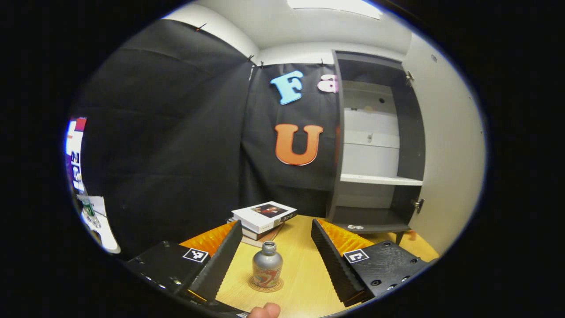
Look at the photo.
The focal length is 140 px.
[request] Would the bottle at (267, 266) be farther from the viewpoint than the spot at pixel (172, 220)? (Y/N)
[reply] N.
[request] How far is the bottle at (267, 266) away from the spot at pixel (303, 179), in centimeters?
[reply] It comes to 65.4cm.
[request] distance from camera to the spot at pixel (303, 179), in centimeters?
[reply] Roughly 81.3cm from the viewpoint.
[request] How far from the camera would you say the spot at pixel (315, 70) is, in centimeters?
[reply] About 89.8cm from the camera.
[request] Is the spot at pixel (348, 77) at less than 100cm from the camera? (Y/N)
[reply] Y.
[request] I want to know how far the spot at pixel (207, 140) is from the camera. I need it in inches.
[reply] It's 28.7in away.
